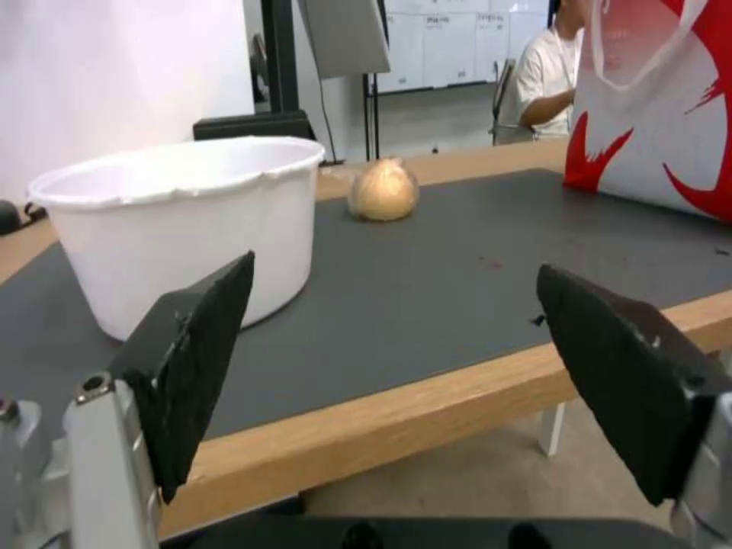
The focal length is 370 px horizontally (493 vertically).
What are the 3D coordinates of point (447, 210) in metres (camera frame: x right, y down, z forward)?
(0.113, -0.067, 0.503)

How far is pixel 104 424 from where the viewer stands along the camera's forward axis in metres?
0.065

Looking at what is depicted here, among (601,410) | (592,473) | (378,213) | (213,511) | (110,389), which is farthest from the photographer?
(592,473)

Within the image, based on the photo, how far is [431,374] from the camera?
0.787ft

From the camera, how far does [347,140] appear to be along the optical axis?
3003 millimetres

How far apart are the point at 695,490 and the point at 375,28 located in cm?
186.4

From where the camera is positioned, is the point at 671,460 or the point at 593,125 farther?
the point at 593,125

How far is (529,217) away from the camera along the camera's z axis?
462mm

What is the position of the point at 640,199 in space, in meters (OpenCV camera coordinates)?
(0.360, -0.076, 0.477)

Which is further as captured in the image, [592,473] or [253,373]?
[592,473]

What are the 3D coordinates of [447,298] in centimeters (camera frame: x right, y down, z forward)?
(7.0, 1.4, 31.3)

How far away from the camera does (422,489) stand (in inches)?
43.88

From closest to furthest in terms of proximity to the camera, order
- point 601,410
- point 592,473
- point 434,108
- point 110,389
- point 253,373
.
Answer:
point 110,389 → point 601,410 → point 253,373 → point 592,473 → point 434,108

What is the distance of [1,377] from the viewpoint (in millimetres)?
251

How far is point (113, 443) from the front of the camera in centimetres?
6.3

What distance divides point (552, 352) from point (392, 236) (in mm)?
219

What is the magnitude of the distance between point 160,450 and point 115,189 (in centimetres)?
36.2

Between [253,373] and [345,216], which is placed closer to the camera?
[253,373]

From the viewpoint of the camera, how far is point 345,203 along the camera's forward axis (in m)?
0.558

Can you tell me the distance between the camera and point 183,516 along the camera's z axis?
0.195m

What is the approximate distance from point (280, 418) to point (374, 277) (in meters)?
0.159

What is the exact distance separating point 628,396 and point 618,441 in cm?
1.0

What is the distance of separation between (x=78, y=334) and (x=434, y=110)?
10.406ft
